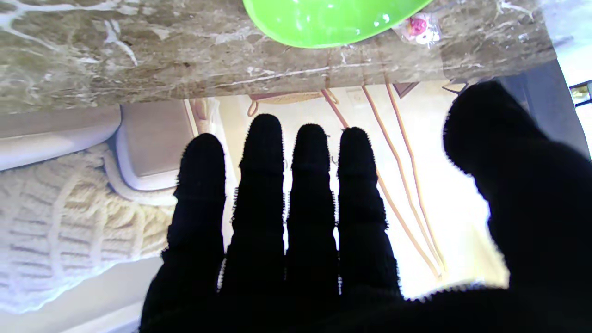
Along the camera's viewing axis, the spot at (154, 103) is 363 mm out.
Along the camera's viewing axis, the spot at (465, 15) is 321 mm out.
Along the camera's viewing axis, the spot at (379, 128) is 564 mm out.
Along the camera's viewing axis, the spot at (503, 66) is 589 mm out.
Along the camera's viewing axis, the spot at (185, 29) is 234 mm out.
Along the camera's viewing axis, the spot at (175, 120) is 365 mm out.
